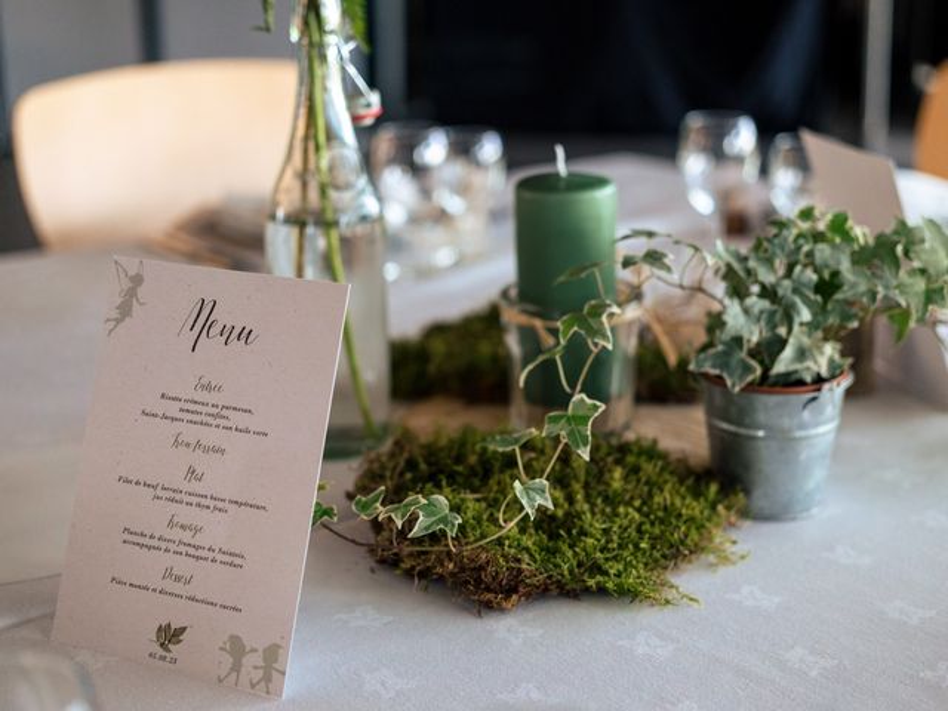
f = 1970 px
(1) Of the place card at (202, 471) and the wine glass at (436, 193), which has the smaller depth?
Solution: place card
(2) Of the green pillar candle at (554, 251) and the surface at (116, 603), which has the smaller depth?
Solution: surface at (116, 603)
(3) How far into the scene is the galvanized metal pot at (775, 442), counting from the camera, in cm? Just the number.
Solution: 98.8
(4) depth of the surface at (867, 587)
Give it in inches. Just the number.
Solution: 37.1
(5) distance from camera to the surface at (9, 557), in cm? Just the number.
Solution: 98.1
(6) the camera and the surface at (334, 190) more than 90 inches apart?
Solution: no
